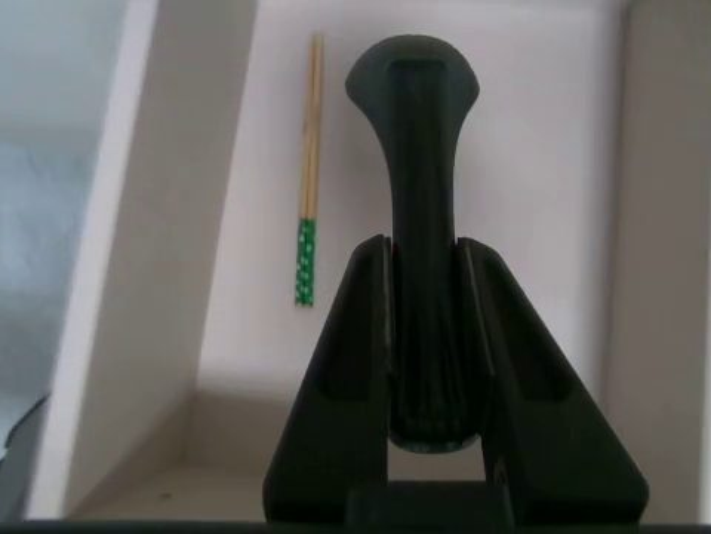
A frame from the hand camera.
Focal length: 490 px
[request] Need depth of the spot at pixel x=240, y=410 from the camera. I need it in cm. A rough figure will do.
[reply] That's 42 cm.
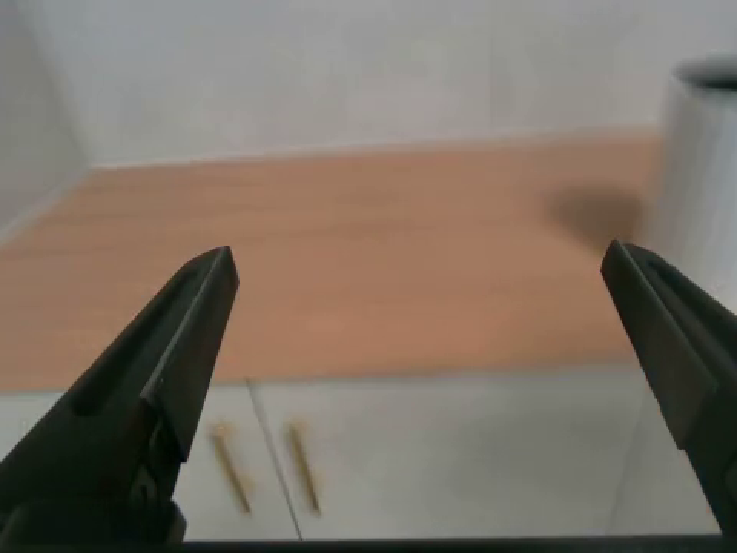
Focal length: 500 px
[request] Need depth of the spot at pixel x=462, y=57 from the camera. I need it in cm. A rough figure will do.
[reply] That's 85 cm.
